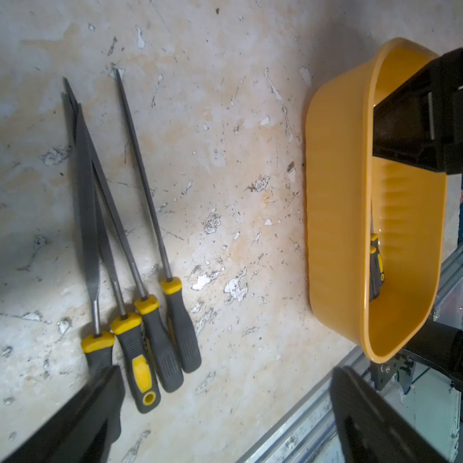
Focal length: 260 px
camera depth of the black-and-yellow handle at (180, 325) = 0.17 meters.
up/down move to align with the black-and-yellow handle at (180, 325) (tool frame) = 0.04 meters down.
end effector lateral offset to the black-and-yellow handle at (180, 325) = 0.03 meters to the left.
